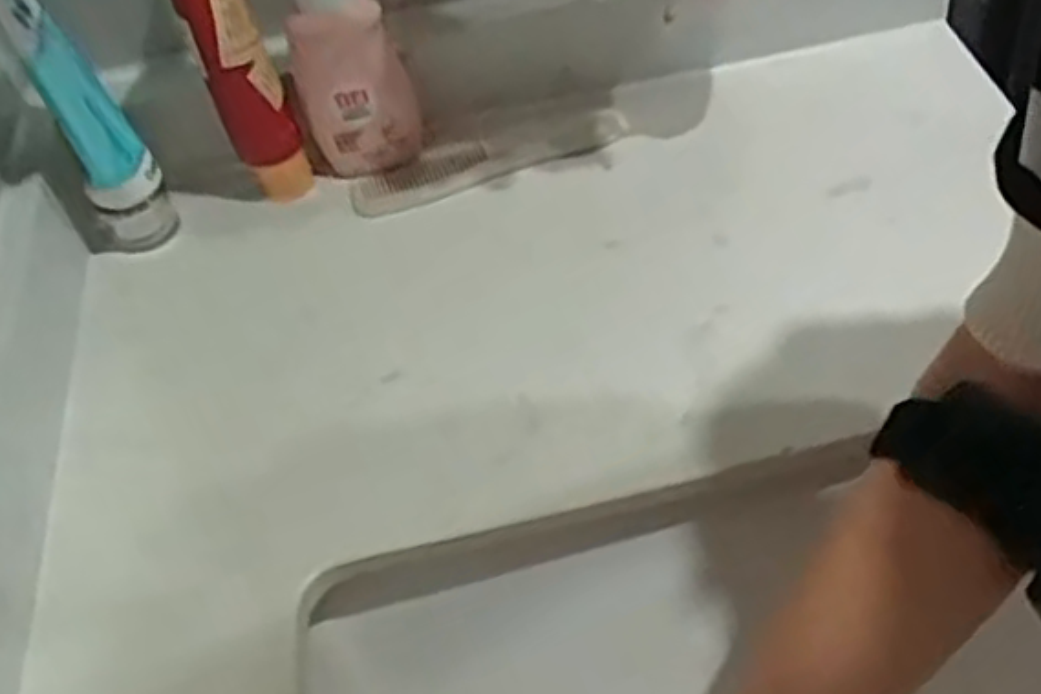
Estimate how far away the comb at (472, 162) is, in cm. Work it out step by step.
Endpoints: (351, 202), (624, 116)
Real size ≈ 15.1 cm
Apparent size = √((624 − 351)² + (202 − 116)²) = 286 px
Focal length ≈ 1070 px
Depth = focal length × real size / apparent size = 1070 × 15.1 / 286 = 56.5 cm
